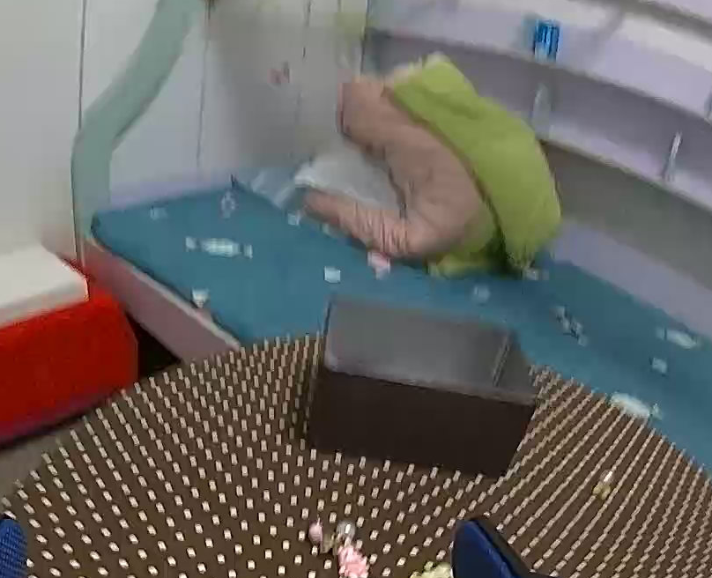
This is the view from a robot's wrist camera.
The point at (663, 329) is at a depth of 1.4 metres.
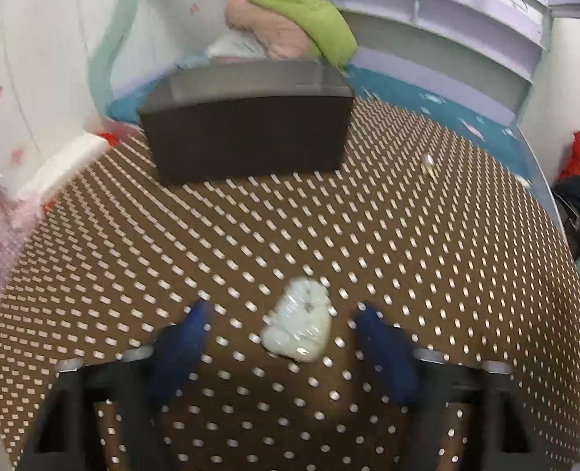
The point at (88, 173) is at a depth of 0.2 metres.
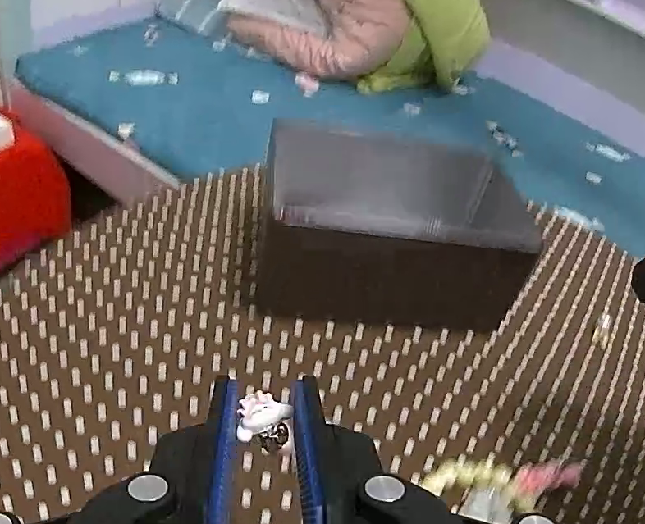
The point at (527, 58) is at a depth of 1.5 metres.
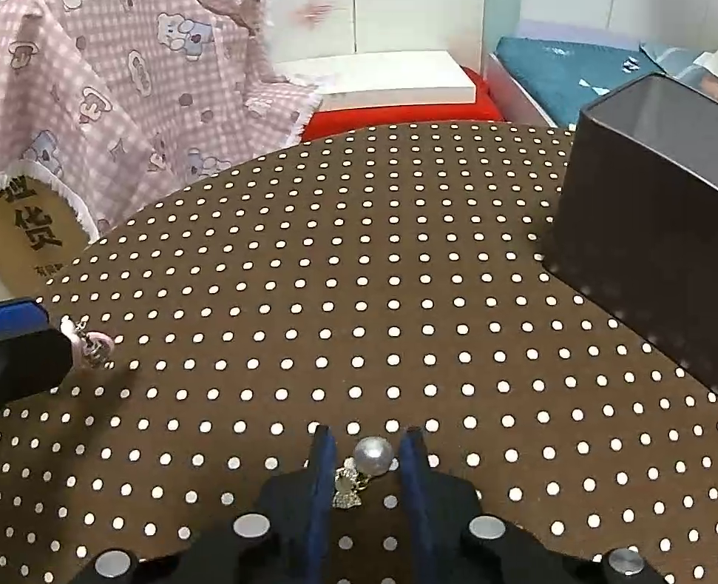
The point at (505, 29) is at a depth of 1.1 metres.
